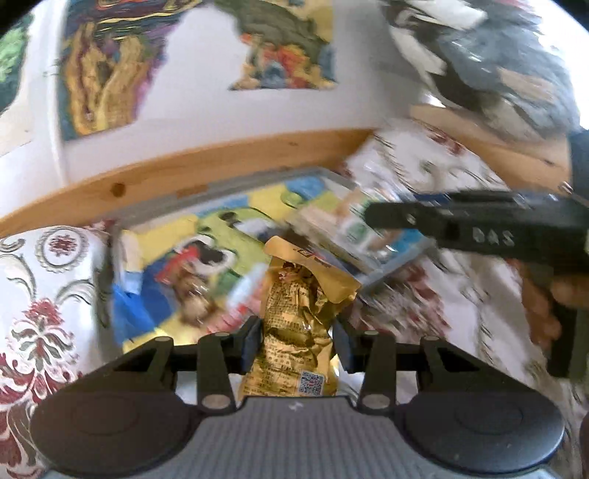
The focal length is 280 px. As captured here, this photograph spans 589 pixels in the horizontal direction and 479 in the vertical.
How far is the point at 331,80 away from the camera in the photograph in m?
0.49

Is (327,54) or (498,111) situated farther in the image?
(327,54)

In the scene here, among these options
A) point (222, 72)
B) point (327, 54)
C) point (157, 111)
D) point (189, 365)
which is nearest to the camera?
point (189, 365)

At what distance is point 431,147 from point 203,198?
0.36 metres

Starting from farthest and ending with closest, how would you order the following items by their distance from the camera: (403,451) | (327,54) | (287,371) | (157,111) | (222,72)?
(327,54) → (222,72) → (157,111) → (287,371) → (403,451)

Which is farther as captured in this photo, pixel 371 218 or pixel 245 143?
pixel 245 143

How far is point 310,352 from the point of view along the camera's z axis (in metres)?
0.13

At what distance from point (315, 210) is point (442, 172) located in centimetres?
20.3

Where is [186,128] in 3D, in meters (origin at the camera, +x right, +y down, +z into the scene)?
(-0.181, -0.208, 0.384)

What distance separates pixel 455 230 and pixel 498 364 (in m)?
0.23

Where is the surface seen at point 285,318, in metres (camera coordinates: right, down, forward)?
(-0.007, 0.033, 0.143)

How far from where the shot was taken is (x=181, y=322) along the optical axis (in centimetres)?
22.8

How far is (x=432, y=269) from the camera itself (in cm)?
30.9

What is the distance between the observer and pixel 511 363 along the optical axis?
0.22 m

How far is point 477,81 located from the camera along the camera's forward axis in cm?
33.4

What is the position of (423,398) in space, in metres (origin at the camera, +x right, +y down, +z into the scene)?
(0.031, 0.035, 0.055)

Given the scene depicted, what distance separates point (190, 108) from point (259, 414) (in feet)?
1.48

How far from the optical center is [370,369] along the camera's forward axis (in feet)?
0.25

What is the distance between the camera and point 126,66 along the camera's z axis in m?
0.28

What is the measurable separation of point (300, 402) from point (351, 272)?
0.21m

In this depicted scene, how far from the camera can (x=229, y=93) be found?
1.303 feet

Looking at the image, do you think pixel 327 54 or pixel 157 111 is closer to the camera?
pixel 157 111

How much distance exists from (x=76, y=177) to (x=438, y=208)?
18.12 inches
